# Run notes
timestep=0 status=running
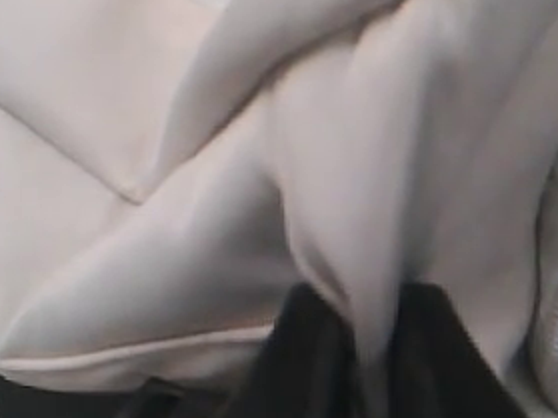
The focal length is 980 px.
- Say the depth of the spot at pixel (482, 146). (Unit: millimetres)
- around 118 millimetres
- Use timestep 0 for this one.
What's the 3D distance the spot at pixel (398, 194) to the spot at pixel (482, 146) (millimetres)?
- around 16 millimetres
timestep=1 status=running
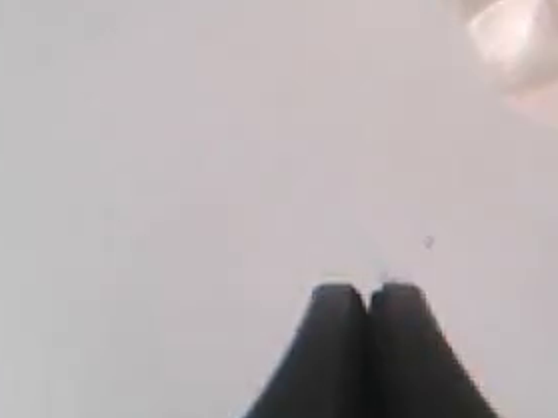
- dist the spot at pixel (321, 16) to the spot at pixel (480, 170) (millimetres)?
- around 87 millimetres
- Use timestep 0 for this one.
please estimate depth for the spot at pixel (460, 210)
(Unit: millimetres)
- around 120 millimetres
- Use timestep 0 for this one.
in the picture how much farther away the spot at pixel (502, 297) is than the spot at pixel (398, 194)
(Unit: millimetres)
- around 23 millimetres
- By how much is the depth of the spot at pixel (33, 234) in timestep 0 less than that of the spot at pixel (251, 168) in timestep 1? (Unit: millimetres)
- 185 millimetres
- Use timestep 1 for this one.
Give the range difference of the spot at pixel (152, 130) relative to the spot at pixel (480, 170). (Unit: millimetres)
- around 63 millimetres
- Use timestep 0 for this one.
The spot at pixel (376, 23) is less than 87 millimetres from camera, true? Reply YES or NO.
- NO
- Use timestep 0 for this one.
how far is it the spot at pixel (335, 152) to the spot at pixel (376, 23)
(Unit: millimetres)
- around 16 millimetres
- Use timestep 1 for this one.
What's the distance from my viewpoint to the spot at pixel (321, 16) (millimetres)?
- around 356 millimetres
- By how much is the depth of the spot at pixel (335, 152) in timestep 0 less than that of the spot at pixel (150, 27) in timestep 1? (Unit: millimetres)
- 281 millimetres
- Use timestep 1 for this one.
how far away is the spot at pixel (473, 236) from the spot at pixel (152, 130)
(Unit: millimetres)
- around 134 millimetres
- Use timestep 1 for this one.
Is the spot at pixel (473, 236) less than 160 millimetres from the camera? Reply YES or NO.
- NO
